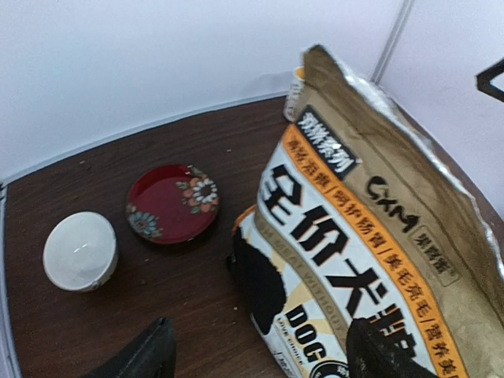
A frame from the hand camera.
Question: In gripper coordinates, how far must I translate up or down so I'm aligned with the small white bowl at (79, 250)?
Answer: 126 mm down.

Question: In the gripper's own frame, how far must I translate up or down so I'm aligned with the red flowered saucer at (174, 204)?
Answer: 101 mm down.

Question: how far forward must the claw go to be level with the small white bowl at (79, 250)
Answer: 206 mm.

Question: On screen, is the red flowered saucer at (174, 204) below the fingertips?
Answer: No.

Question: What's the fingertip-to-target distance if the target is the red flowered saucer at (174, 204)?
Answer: 368 mm.

